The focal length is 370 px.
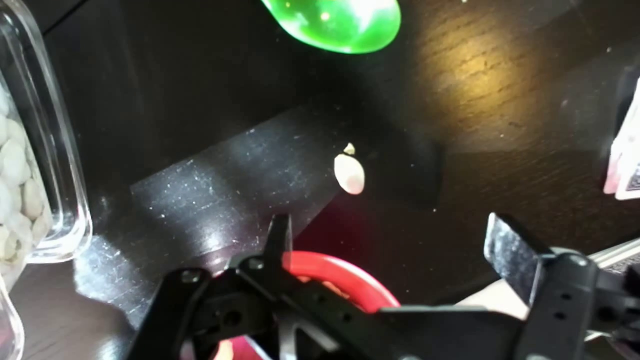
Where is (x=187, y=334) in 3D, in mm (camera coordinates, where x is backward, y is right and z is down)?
(-86, -32, 35)

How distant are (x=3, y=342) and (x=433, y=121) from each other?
179 millimetres

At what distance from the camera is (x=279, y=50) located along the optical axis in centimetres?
15.0

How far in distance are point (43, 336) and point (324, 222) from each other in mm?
172

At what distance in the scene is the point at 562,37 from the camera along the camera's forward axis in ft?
0.514

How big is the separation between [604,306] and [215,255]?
0.162 meters

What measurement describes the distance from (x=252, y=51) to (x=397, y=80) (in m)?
0.063

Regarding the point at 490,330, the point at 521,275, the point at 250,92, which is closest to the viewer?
the point at 490,330

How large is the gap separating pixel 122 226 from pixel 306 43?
0.406 feet

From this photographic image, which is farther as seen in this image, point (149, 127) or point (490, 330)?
point (149, 127)

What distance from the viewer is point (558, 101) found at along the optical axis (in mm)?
169

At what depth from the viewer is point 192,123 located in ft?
0.525

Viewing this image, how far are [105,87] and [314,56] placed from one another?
0.087 m

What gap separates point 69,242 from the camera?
6.90 inches

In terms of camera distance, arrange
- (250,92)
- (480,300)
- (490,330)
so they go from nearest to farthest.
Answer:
(490,330) < (250,92) < (480,300)

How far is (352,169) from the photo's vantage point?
0.174 m

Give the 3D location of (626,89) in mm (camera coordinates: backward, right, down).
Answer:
(-169, 140, -43)

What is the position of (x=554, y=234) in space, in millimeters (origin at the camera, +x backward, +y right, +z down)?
(-201, 127, 29)

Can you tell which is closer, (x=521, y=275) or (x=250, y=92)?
(x=521, y=275)

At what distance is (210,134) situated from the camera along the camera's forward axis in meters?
0.163

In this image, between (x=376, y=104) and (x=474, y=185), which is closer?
(x=376, y=104)

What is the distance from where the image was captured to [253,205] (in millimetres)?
179

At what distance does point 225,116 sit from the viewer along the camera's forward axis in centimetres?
16.0
